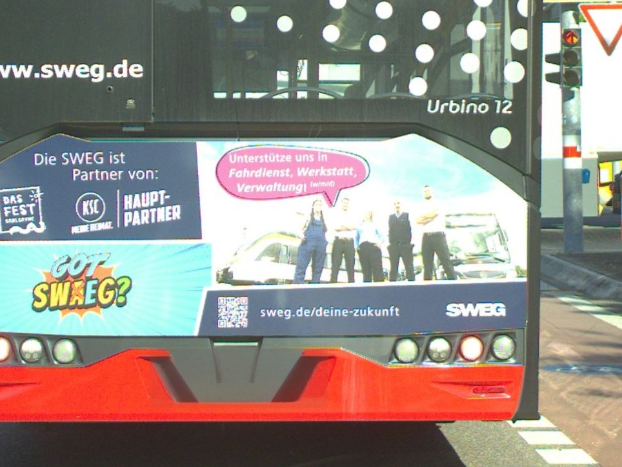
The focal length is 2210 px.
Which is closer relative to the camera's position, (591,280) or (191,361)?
(191,361)

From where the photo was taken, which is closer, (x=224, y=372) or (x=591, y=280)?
(x=224, y=372)

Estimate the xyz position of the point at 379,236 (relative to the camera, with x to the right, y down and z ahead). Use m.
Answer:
(0.28, 0.01, 9.07)

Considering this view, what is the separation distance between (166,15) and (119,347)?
137 centimetres

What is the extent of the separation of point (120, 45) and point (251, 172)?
32.6 inches

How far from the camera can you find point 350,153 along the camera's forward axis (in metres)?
9.06

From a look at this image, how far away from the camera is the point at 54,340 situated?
9.13m

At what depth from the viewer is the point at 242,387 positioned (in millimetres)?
9191

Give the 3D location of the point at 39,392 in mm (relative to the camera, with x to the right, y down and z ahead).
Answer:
(-1122, 650, 9123)

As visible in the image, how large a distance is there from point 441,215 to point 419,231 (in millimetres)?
110

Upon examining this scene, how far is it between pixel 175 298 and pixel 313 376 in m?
0.66

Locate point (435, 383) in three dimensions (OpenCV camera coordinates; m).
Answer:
(0.51, 0.62, 9.17)

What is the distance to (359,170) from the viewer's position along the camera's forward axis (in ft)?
29.8

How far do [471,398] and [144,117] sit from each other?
5.78 ft

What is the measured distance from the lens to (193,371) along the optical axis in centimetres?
909

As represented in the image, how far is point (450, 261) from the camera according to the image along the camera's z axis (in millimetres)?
9045

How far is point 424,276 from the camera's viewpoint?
909 centimetres

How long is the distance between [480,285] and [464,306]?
110mm

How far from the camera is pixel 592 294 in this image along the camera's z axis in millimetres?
23291

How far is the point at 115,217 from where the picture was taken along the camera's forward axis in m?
9.06

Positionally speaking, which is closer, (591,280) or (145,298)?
(145,298)
